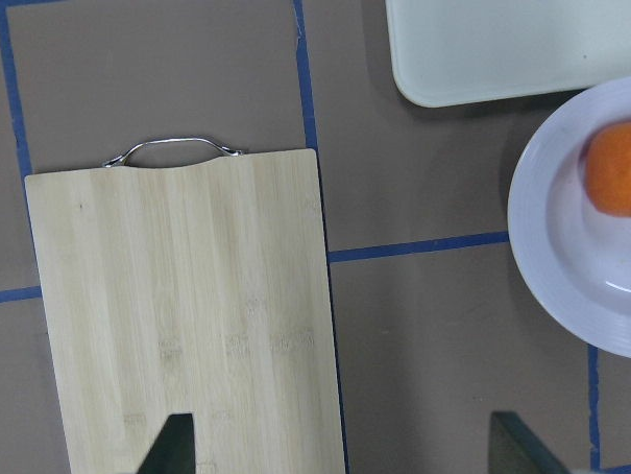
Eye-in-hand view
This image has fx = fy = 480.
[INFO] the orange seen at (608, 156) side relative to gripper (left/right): right
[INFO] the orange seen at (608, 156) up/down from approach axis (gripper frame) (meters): up 0.108
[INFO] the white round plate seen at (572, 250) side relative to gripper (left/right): right
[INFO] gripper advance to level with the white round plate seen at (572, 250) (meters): 0.272
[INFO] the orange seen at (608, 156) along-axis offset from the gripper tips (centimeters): 23.3
